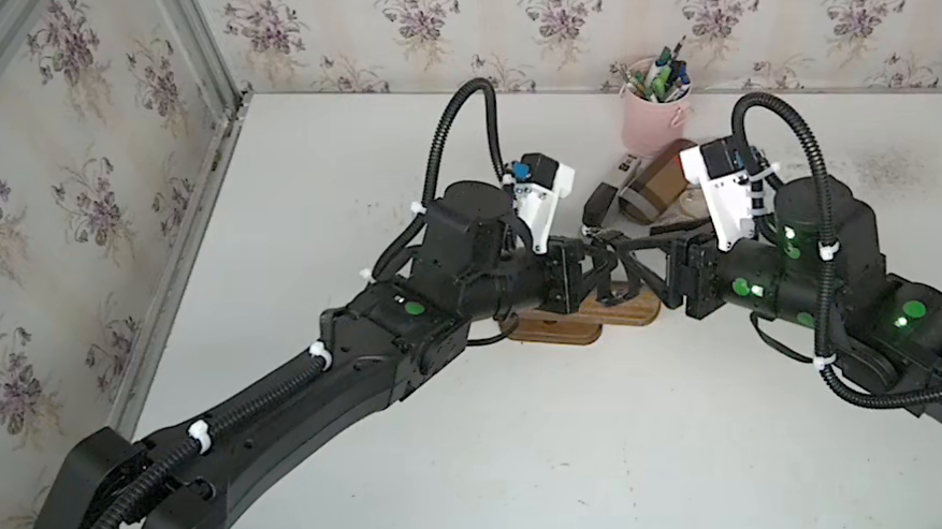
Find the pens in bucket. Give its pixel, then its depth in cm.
(667, 78), 106.9 cm
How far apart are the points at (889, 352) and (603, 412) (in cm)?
44.2
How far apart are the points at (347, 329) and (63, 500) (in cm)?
19.4
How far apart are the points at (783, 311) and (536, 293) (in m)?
0.216
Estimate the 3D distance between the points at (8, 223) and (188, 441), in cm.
51.3
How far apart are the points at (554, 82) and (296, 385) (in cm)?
78.7
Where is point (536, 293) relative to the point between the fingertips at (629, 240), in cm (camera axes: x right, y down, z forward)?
-8.5, 4.5, -2.6
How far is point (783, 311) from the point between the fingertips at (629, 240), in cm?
16.6
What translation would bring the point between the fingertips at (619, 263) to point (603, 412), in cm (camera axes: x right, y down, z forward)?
-1.3, 18.5, 11.3
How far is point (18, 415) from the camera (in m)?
0.801
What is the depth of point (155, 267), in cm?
106.1
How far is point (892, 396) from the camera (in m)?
0.557
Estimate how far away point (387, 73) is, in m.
1.218
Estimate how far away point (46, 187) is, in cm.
86.0
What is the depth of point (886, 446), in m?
0.878
